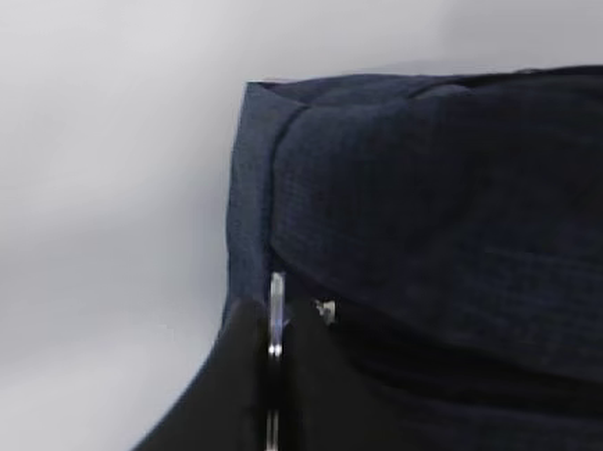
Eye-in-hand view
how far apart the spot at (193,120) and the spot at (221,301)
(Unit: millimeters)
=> around 78 millimeters
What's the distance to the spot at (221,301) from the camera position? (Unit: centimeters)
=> around 29.1 centimeters
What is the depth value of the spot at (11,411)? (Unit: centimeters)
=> around 27.0 centimeters
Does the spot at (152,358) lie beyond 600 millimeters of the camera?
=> no
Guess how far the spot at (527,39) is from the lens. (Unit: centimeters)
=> around 32.7 centimeters
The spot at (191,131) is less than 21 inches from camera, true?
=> yes
